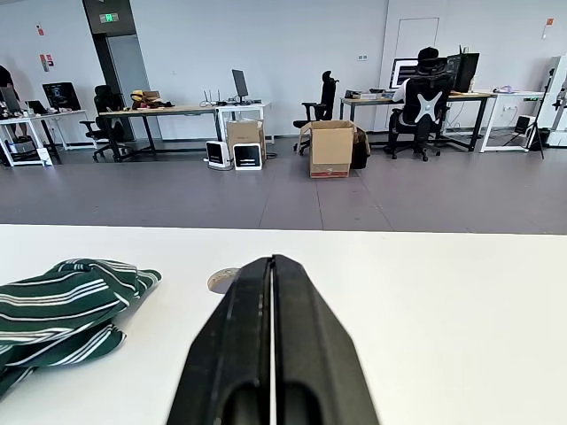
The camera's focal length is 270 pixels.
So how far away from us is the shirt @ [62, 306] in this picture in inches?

11.2

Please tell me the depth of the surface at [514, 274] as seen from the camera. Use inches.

14.0

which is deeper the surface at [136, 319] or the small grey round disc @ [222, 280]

small grey round disc @ [222, 280]

